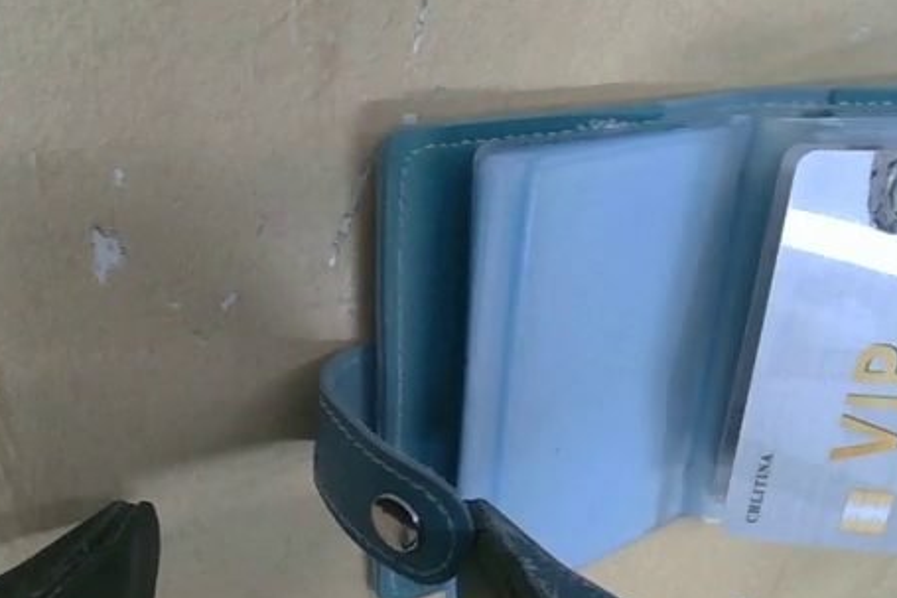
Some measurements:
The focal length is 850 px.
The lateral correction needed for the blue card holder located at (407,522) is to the right.
